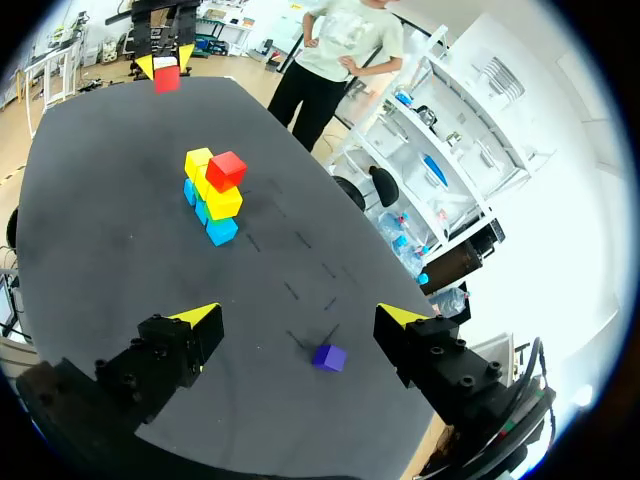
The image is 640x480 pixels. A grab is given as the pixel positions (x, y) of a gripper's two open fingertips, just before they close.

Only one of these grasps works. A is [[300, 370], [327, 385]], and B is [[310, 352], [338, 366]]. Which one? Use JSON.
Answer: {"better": "B", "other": "misses"}

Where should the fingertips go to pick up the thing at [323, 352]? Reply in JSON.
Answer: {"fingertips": [[306, 343], [344, 369]]}

